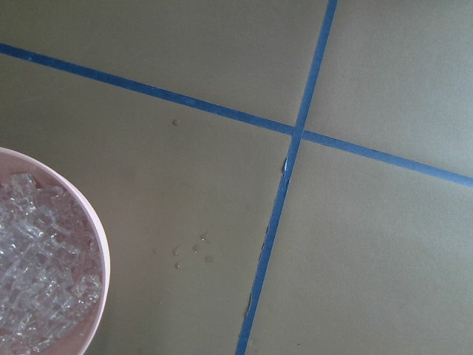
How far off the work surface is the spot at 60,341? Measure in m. 0.048 m.
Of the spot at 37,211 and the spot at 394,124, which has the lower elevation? The spot at 394,124.
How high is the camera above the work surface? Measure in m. 0.366 m.
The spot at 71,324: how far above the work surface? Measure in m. 0.051 m.
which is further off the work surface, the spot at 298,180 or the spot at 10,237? The spot at 10,237.
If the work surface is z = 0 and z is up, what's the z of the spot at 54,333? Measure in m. 0.048 m.
